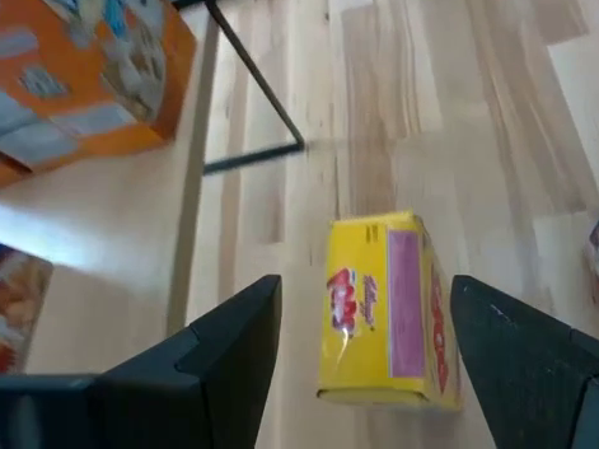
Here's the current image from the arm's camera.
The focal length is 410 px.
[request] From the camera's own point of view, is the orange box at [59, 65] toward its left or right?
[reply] left
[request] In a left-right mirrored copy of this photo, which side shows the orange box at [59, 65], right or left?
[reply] right
